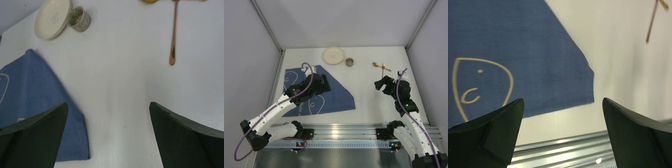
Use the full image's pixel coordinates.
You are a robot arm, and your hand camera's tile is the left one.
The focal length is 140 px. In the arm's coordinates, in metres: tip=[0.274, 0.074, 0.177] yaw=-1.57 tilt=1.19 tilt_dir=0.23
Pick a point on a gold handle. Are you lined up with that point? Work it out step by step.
Gold handle: pixel (173, 35)
Where the gripper would land if lowered straight down: (149, 112)
Error right in the image ≈ 0.065 m
Error up in the image ≈ 0.164 m
Image right, in the arm's axes = (cos(yaw), sin(yaw)) = (cos(-1.57), sin(-1.57)) = (0.001, -1.000)
Image up, in the arm's axes = (-sin(yaw), cos(yaw)) = (1.000, 0.001)
Move = error right × image right + error up × image up = 0.065 × (0.001, -1.000) + 0.164 × (1.000, 0.001) = (0.164, -0.065) m
Target = tip + move = (0.274, 0.074) + (0.164, -0.065) = (0.438, 0.009) m
Distance to move = √(0.164² + (-0.065)²) = 0.176 m
Lined up (within 0.02 m)? 0.176 ≥ 0.02, so no
